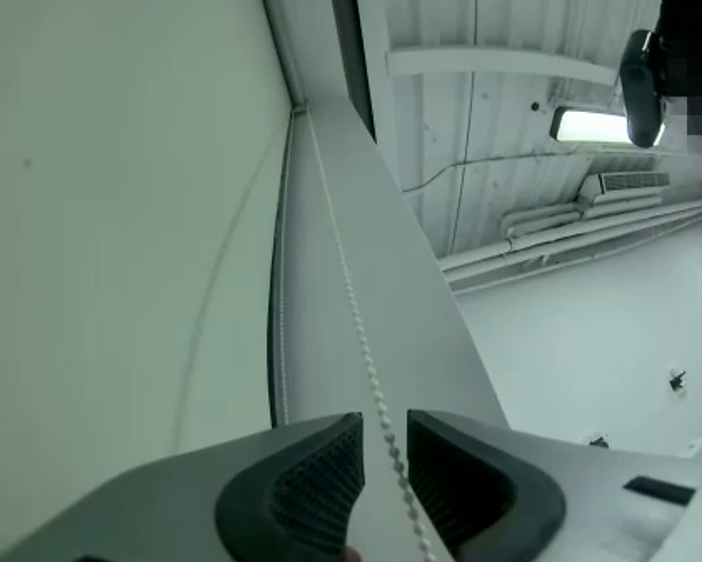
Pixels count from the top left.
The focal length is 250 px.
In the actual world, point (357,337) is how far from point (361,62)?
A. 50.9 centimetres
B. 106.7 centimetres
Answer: B. 106.7 centimetres
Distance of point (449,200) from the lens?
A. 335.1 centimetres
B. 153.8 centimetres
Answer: B. 153.8 centimetres
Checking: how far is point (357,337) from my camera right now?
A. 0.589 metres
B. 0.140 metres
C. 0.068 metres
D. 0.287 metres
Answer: D. 0.287 metres
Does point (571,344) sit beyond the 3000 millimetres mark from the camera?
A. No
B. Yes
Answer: A. No
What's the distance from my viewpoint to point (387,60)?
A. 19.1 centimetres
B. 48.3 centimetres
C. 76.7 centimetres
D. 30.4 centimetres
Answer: C. 76.7 centimetres
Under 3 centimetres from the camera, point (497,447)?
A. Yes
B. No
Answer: B. No
